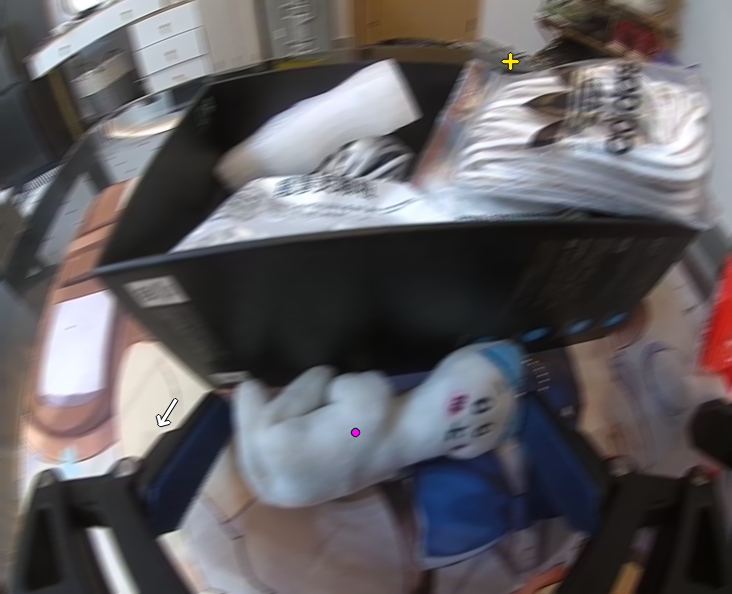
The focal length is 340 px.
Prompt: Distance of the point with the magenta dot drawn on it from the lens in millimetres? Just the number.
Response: 82

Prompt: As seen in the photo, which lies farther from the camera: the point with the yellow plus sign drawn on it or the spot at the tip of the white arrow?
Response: point with the yellow plus sign drawn on it

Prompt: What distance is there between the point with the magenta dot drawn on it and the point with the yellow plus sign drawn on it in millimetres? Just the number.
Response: 575

